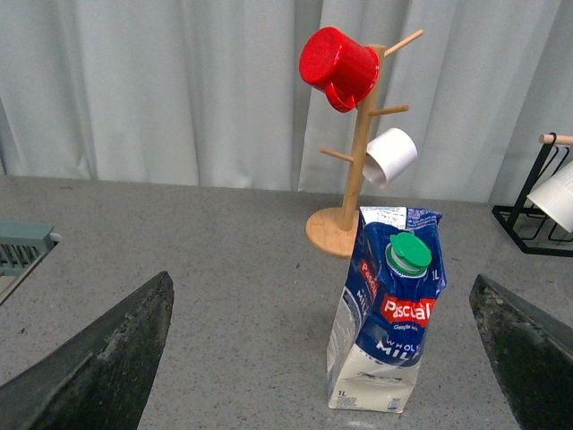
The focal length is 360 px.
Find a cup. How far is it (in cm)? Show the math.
Pixel: (341, 67)
Endpoints: (310, 39), (368, 92)
Size in the image = √((368 - 310)² + (92 - 39)²) = 79 px
Real size ≈ 9.0 cm
Depth = focal length · real size / size in the image = 360 · 9.0 / 79 = 41.0 cm
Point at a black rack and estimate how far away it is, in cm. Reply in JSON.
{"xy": [530, 215], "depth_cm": 67.4}
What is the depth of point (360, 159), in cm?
51.0
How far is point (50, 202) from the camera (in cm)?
63.0
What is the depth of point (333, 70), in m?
0.386
